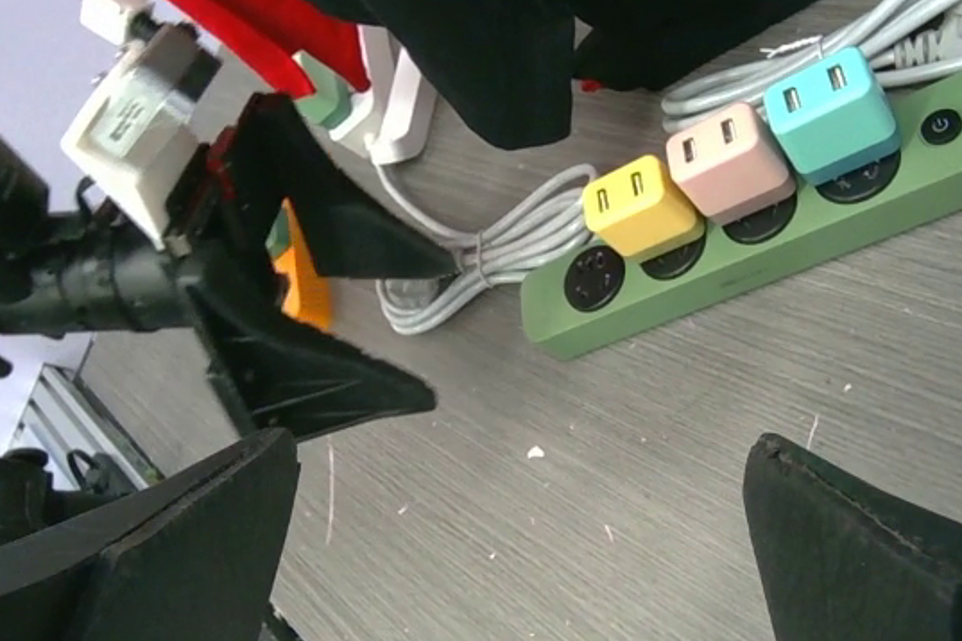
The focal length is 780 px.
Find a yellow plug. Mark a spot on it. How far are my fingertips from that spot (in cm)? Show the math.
Where the fingertips would meet: pixel (514, 449), depth ≈ 14.9 cm
Yellow plug: pixel (642, 215), depth ≈ 34.1 cm
Ahead = object depth - fingertip depth = 34.1 - 14.9 = 19.2 cm
Right of the fingertips ≈ 5.2 cm
Down from the fingertips ≈ -7.9 cm
Straight-line distance = √(ahead² + right² + down²) = √(19.2² + 5.2² + (-7.9)²) = 21.4 cm
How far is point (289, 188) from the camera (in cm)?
37.8
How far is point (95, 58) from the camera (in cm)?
81.3
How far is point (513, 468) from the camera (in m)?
0.441
